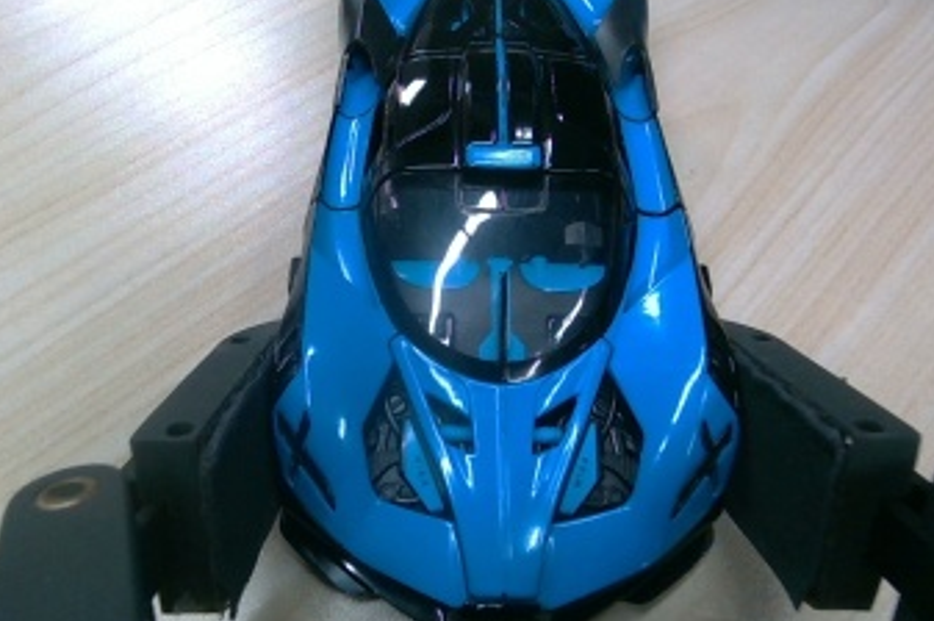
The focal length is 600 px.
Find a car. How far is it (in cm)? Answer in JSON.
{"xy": [505, 425], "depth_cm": 7.6}
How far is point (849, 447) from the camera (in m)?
0.062
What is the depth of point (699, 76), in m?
0.158
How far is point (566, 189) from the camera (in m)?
0.086
